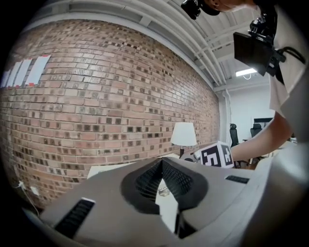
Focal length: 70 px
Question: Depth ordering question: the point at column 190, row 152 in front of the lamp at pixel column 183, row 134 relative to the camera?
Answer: No.

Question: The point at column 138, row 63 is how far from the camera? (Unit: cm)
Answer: 60.9 cm.

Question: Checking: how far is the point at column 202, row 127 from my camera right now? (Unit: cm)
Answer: 128.2 cm.

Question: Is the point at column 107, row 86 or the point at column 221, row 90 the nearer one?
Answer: The point at column 107, row 86.

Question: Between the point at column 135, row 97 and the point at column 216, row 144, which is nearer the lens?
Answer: The point at column 216, row 144.

